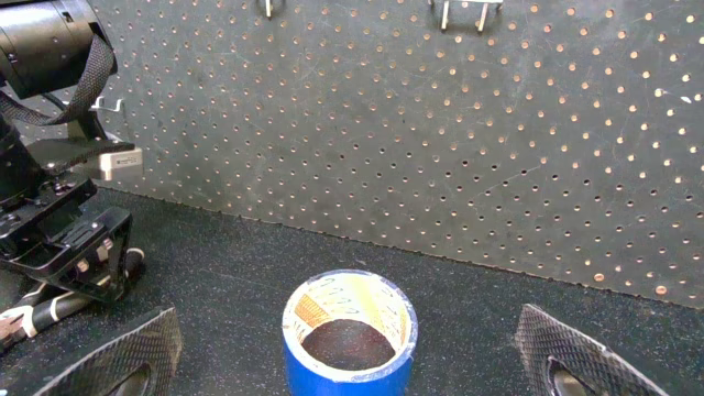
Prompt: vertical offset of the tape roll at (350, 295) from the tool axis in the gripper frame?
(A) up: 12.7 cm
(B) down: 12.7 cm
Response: B

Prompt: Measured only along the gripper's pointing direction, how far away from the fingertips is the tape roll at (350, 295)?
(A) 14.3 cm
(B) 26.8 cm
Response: A

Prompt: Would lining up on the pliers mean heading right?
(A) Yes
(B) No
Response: B

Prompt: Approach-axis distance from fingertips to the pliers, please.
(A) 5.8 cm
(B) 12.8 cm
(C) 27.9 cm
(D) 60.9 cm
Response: B

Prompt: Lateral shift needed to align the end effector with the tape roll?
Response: Left: 0.3 cm.

